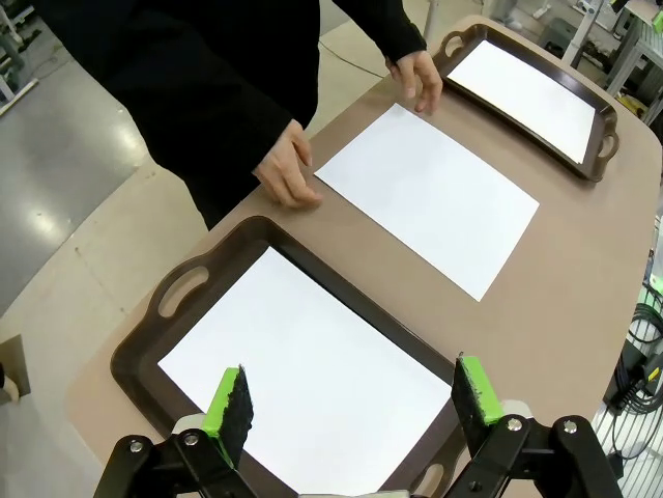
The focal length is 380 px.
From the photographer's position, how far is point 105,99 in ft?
5.996

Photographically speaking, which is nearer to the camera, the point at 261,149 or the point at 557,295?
the point at 261,149

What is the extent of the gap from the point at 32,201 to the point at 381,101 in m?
1.933

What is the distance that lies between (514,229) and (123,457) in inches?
21.99

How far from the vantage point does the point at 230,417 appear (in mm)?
104

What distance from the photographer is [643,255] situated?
51.0 cm

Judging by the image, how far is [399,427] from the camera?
1.331ft

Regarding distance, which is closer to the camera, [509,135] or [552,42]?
[509,135]

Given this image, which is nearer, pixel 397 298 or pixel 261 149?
pixel 261 149

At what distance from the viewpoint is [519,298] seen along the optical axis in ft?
1.564

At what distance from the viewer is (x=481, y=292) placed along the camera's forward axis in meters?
0.479

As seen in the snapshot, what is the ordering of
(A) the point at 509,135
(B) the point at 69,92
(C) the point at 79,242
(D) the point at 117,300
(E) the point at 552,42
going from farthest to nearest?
1. (B) the point at 69,92
2. (E) the point at 552,42
3. (C) the point at 79,242
4. (D) the point at 117,300
5. (A) the point at 509,135

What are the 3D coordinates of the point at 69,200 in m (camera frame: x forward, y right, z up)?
(1.549, -1.306, 0.267)

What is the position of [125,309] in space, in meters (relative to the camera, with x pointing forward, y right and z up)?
(1.327, -0.813, -0.220)

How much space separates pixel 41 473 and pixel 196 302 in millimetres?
1422

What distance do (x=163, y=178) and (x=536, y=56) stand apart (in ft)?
5.045

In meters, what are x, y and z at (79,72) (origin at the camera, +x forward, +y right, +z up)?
(1.939, -1.721, 1.243)

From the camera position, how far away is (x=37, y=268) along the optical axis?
1.396 meters

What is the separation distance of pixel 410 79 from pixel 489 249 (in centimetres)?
28.8

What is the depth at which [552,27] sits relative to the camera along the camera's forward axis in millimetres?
1551

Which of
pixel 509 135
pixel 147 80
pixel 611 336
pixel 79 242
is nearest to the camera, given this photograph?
pixel 147 80

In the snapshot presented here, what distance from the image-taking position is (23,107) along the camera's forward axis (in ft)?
6.042

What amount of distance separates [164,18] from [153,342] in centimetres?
39.2
